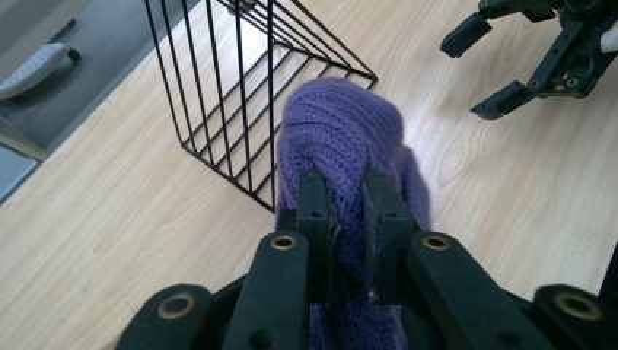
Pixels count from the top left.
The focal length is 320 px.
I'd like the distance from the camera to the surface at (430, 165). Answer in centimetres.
Approximately 30.7 cm.
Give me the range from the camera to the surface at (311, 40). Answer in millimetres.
The depth is 420 mm.
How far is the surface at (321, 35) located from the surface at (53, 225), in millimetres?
Just about 412 mm.
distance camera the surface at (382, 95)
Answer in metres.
Close to 0.354 m.
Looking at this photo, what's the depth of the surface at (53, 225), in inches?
15.0 in from the camera.
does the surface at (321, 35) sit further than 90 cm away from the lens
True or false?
false
